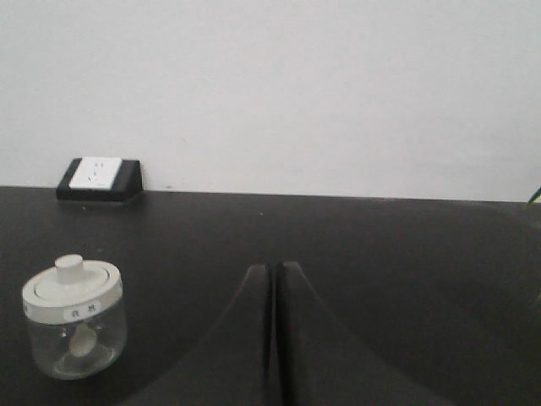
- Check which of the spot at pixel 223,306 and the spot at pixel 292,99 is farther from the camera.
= spot at pixel 292,99
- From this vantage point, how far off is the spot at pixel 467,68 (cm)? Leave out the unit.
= 79.4
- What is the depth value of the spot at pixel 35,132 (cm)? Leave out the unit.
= 92.1
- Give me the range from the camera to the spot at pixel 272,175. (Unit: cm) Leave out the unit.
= 89.6
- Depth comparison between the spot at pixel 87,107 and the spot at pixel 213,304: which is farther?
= spot at pixel 87,107
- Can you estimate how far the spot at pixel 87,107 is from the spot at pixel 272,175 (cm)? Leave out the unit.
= 41.7
